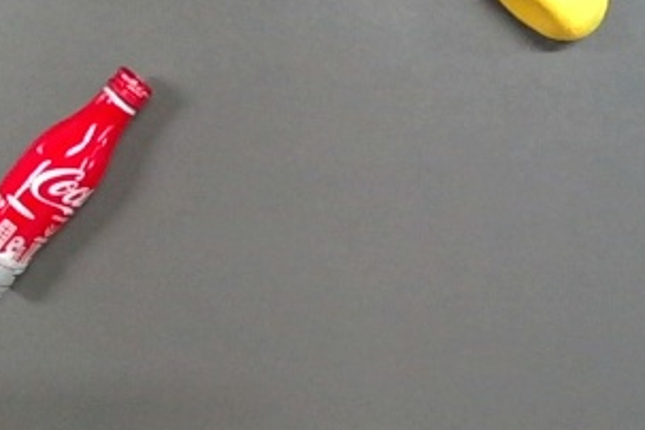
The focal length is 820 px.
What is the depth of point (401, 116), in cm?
58.2
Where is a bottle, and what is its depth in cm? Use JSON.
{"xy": [62, 162], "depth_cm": 55.1}
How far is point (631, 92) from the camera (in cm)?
57.4
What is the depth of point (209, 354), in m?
0.612
